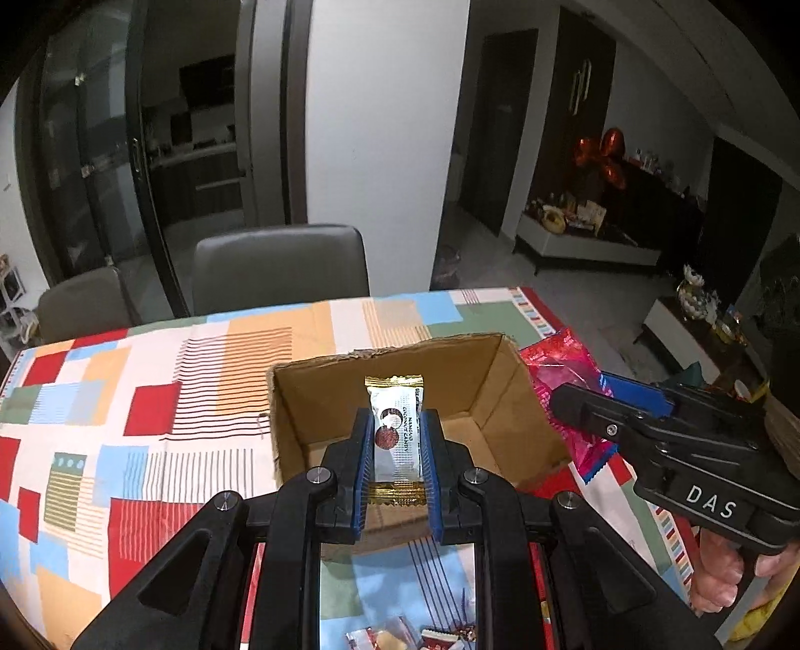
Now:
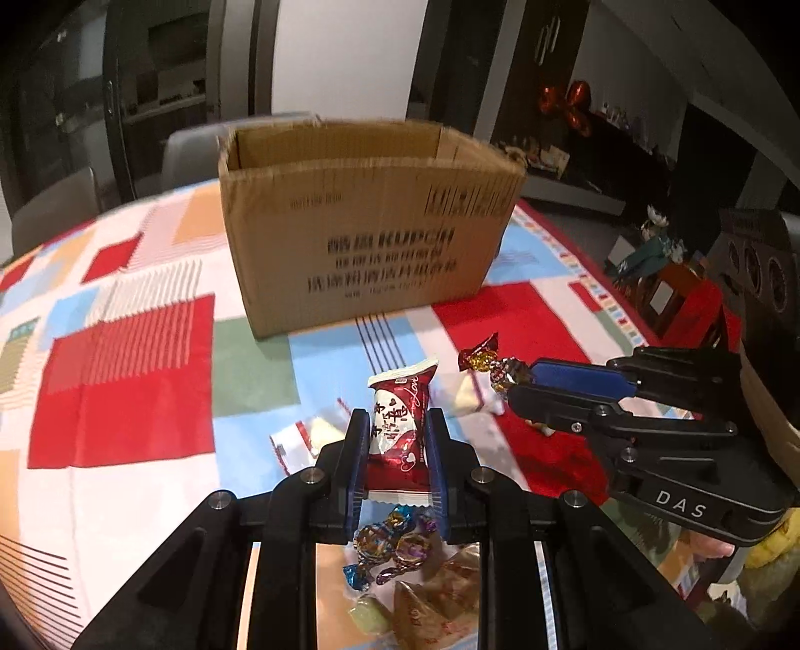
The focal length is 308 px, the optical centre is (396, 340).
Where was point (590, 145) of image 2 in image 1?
[625, 195]
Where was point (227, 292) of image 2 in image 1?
hidden
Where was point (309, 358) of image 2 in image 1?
[369, 577]
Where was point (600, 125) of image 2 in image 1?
[634, 174]
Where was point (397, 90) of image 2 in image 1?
[436, 161]
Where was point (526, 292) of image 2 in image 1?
[563, 480]
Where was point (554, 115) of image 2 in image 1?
[590, 167]
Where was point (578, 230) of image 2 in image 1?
[615, 287]
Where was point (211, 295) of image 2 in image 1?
hidden
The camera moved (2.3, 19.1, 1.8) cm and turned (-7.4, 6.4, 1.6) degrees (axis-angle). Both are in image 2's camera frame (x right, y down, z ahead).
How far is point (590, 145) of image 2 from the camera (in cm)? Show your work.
In image 1: (625, 195)
Lens distortion: too large to triangulate
Depth ≈ 205.7 cm
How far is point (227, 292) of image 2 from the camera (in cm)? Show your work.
In image 1: hidden, so can't triangulate
Depth ≈ 28.1 cm
